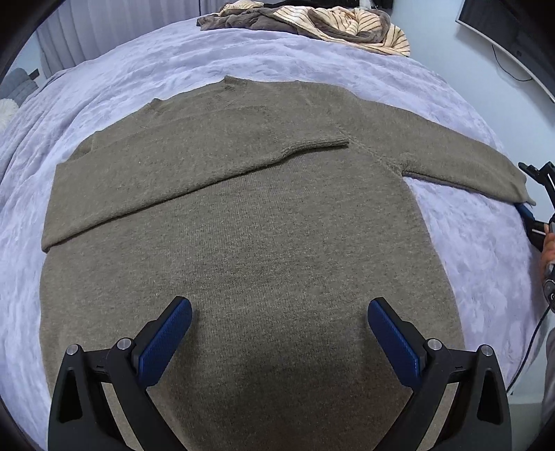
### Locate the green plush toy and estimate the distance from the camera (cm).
not found

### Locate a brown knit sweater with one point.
x=242, y=242

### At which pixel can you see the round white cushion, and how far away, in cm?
not in view

